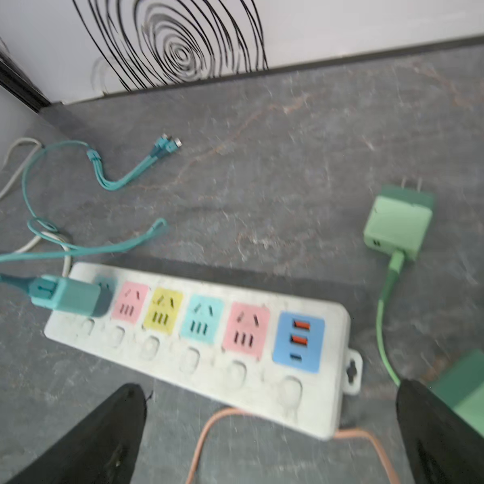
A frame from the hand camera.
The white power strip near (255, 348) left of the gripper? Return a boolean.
True
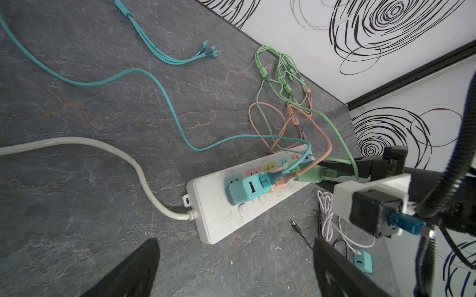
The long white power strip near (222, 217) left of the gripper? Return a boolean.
True
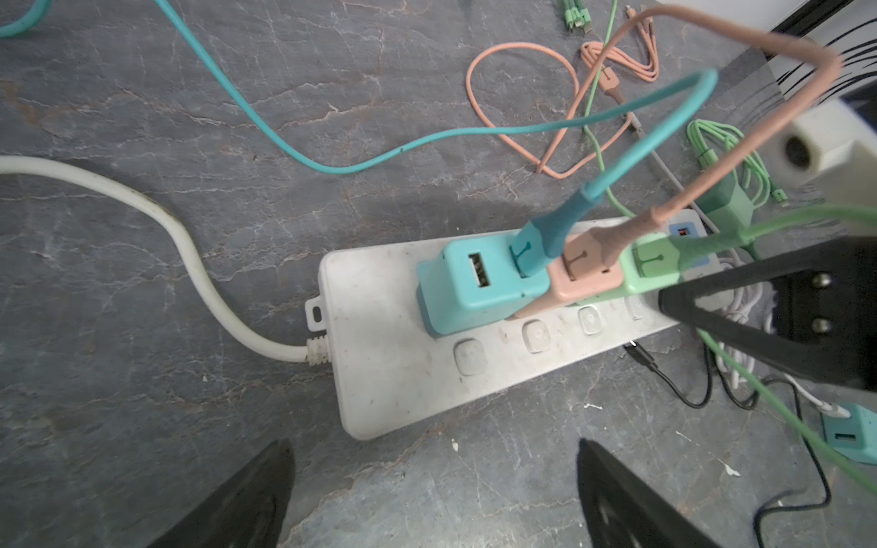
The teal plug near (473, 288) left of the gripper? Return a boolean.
False
